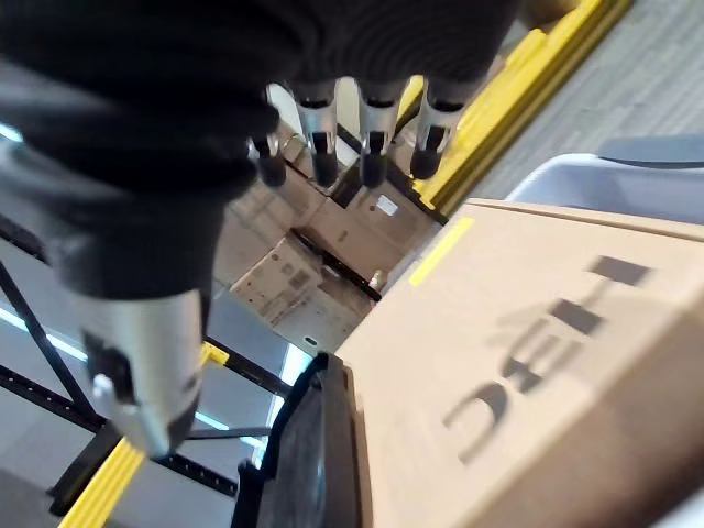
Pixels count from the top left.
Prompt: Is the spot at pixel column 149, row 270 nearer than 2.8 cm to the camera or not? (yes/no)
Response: no

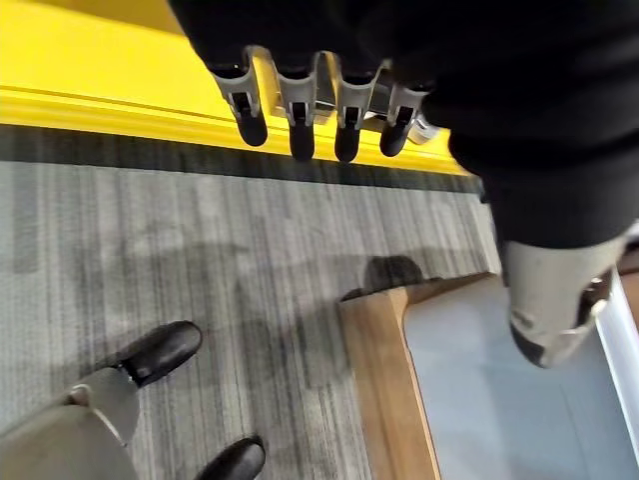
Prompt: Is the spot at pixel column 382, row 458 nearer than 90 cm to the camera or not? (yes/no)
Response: yes

